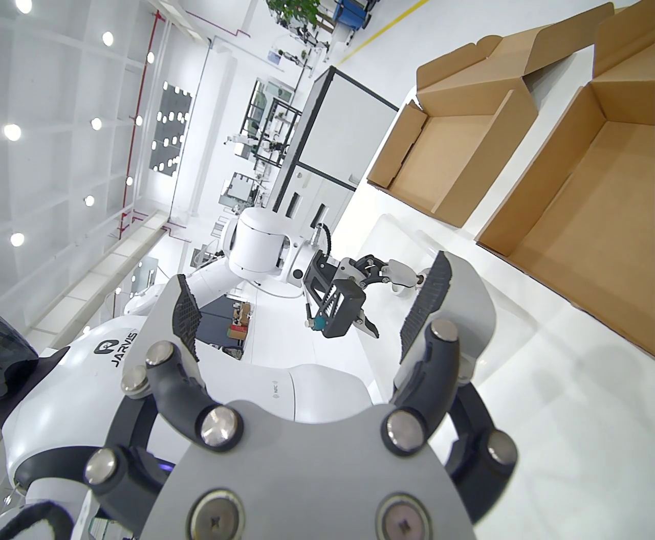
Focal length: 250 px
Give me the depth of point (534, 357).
~269 millimetres
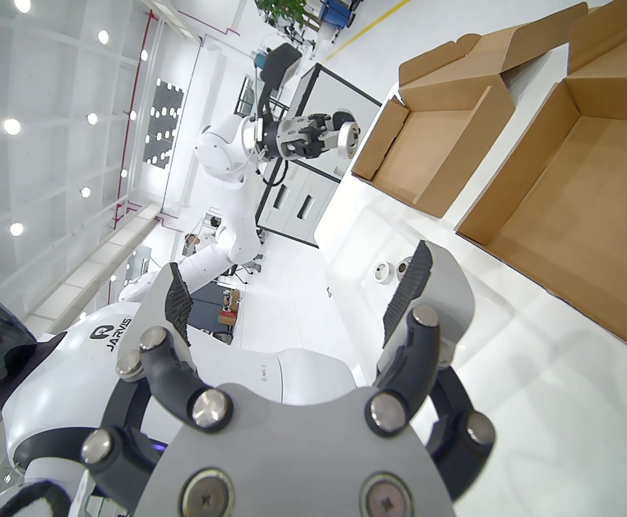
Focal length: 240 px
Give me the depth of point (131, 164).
~5495 millimetres
